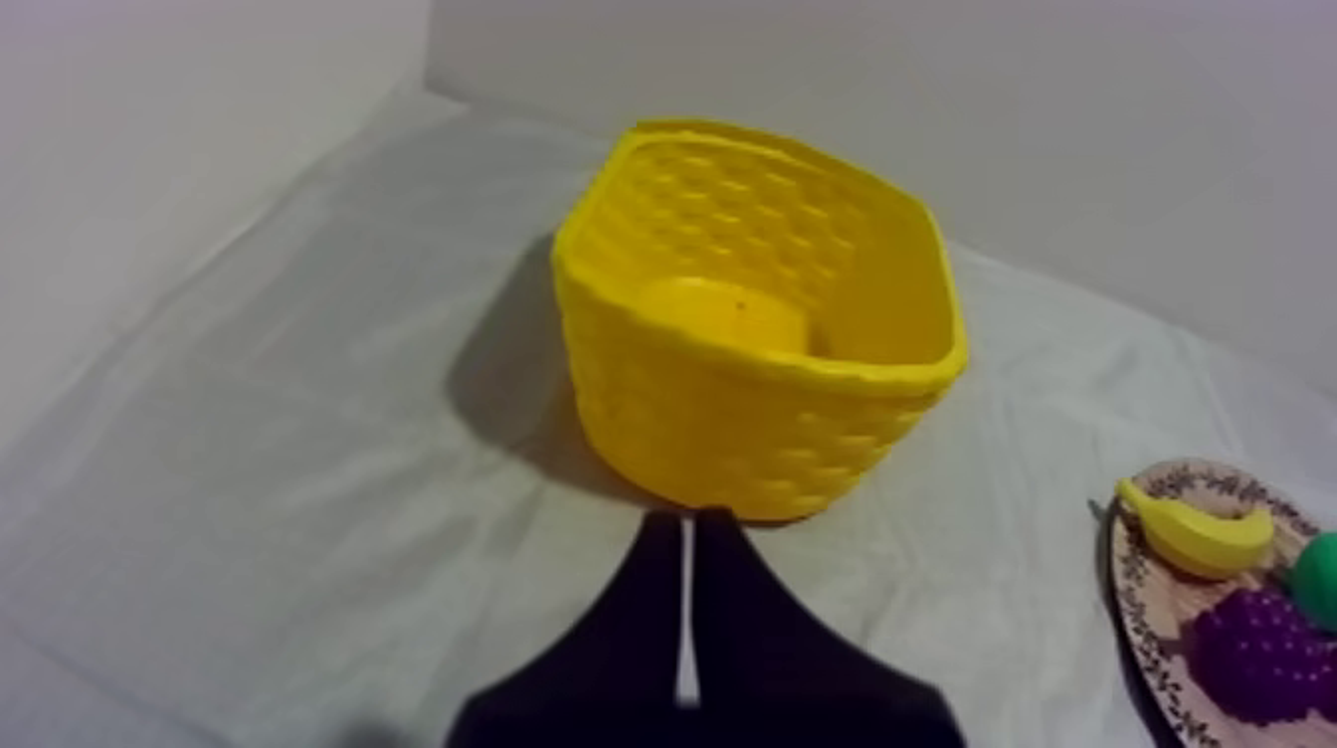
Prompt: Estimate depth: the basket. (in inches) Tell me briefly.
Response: The basket appears at a camera distance of 20.2 inches.

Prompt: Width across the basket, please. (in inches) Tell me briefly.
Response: In reality, the basket is 7.0 inches wide.

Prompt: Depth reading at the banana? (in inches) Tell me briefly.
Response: Along the camera's viewing axis, the banana is 14.8 inches out.

